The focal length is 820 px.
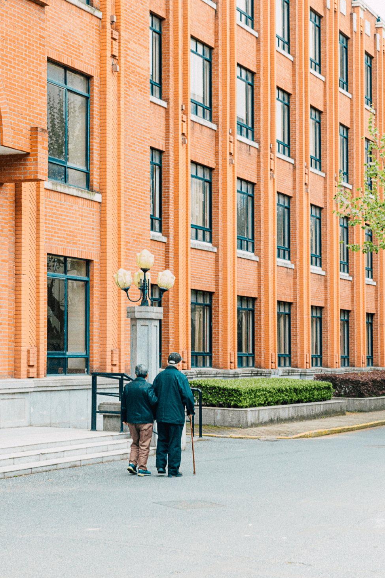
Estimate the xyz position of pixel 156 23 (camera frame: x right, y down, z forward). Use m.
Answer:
(-1.06, -7.90, 24.23)

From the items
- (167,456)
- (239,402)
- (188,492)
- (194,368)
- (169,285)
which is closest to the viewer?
(188,492)

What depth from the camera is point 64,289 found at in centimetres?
1961

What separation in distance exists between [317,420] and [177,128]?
9469 mm

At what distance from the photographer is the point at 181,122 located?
24574 mm

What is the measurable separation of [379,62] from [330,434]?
25.6m

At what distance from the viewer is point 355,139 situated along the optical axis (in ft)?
123

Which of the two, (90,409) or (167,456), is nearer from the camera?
(167,456)

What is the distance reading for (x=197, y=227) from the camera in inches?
1017

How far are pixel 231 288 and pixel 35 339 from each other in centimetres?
992

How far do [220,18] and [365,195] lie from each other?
28.3ft

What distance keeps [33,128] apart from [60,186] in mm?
2384

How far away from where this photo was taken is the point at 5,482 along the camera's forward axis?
11.7 meters

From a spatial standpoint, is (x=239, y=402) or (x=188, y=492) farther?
(x=239, y=402)

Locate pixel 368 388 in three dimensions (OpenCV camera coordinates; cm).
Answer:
(592, 334, 2744)

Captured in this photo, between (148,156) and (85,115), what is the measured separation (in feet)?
8.38

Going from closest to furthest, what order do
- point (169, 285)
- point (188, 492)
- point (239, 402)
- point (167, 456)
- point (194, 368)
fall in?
1. point (188, 492)
2. point (167, 456)
3. point (169, 285)
4. point (239, 402)
5. point (194, 368)

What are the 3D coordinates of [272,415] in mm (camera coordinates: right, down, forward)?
(2069, 3266, 21046)

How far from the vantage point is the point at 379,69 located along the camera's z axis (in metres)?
40.1

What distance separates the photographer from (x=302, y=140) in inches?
1263

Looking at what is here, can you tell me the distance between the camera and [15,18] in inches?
666

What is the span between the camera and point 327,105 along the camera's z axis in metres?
34.6
